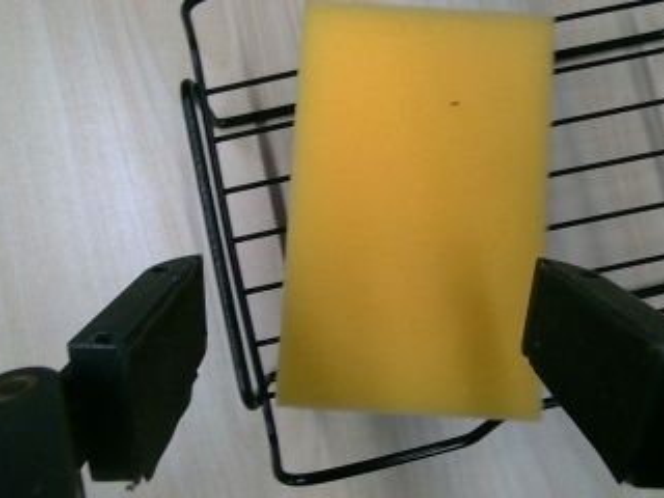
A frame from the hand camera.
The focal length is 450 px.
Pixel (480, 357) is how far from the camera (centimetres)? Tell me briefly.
Pixel (480, 357) appears at a camera distance of 11.9 centimetres.

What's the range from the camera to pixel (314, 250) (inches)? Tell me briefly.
Pixel (314, 250) is at a depth of 4.7 inches.

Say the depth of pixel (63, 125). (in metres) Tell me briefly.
Pixel (63, 125) sits 0.186 metres from the camera.

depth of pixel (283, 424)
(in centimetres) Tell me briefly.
The range from the camera to pixel (283, 424) is 18.1 centimetres.

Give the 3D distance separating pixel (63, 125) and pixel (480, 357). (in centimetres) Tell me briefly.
A straight line from pixel (63, 125) to pixel (480, 357) would be 18.4 centimetres long.

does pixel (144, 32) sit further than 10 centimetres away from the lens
yes

